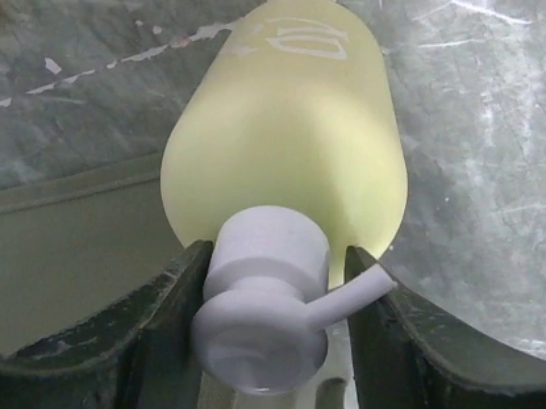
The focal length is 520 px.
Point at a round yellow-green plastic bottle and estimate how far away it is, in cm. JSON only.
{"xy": [287, 124], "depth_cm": 13.8}
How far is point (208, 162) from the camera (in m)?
0.14
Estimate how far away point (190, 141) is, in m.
0.15
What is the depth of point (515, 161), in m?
0.27
